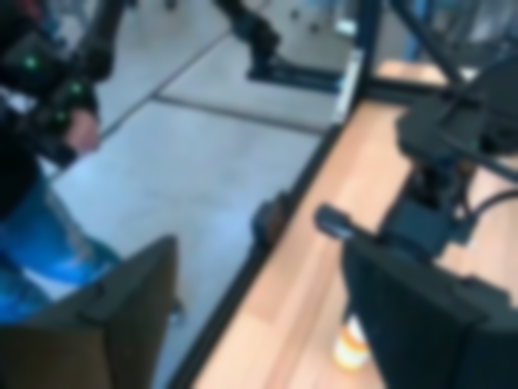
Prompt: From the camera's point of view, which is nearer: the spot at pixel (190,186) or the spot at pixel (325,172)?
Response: spot at pixel (325,172)

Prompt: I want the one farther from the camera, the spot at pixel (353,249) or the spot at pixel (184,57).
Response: spot at pixel (184,57)

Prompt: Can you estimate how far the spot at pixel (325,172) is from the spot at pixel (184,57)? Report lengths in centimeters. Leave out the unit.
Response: 273

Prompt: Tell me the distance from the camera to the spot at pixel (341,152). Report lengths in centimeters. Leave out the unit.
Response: 68

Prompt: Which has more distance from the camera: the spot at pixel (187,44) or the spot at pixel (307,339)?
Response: spot at pixel (187,44)

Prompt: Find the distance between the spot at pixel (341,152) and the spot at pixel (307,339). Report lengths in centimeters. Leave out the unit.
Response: 37

